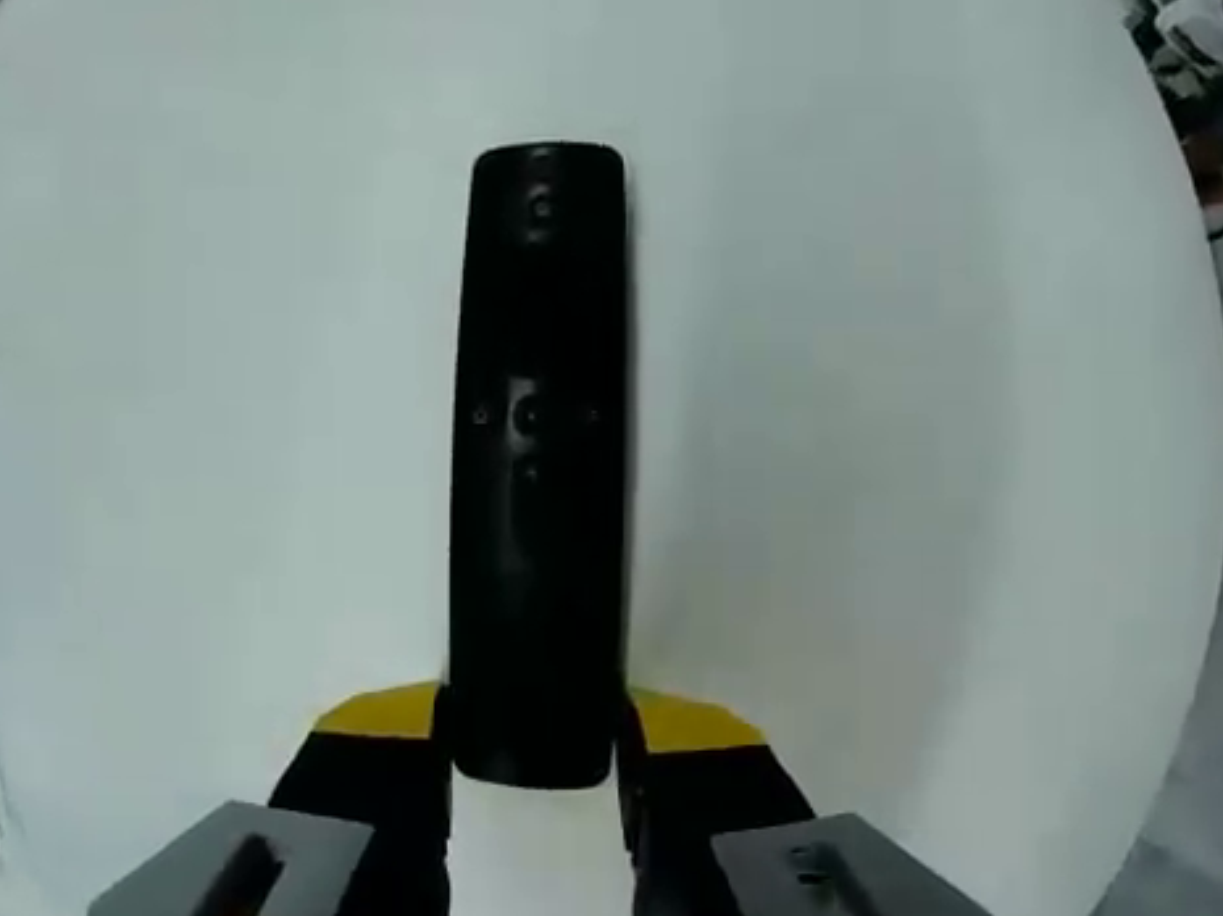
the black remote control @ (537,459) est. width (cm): 3.6
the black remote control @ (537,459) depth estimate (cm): 11.1
